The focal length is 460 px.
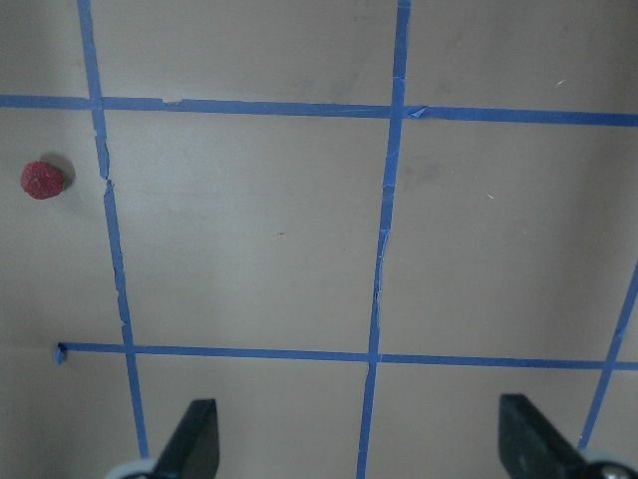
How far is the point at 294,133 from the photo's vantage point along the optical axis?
379 mm

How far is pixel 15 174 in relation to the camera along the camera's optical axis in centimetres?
39.6

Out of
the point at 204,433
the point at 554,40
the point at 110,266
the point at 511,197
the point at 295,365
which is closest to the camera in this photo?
the point at 204,433

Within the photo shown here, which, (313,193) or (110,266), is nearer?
(313,193)

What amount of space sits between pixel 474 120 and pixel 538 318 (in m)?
0.202

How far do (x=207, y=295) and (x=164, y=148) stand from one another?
14.1 cm

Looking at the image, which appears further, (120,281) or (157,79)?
(120,281)

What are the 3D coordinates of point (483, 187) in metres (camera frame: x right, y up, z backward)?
(0.138, 0.046, -0.393)

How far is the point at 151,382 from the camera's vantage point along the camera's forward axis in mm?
476

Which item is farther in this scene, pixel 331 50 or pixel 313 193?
pixel 313 193

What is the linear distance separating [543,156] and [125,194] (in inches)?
13.98

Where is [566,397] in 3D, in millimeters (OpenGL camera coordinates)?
(252, -160, -473)

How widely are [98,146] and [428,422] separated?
41.6cm

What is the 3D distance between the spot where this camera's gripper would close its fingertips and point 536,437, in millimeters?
60

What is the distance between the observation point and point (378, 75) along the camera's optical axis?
1.185 ft

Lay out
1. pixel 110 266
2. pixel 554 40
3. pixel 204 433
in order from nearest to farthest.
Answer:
pixel 204 433 < pixel 554 40 < pixel 110 266

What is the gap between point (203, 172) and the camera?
0.392 m

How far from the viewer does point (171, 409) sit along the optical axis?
488mm

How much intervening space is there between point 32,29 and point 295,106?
20.9 cm

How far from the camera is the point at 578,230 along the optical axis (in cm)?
40.6

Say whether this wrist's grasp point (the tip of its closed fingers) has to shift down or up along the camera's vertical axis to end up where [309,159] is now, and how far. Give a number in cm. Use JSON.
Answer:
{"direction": "up", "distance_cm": 12.6}

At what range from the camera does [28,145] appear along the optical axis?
0.386m

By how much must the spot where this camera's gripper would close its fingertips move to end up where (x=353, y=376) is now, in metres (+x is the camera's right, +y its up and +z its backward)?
(0.021, -0.079, -0.307)

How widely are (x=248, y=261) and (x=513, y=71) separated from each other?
0.271 meters

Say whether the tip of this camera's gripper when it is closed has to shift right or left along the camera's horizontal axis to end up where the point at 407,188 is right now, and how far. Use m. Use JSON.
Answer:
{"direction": "right", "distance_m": 0.061}

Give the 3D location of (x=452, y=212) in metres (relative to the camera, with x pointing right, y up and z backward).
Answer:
(0.114, 0.025, -0.402)

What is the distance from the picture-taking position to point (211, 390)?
478 mm
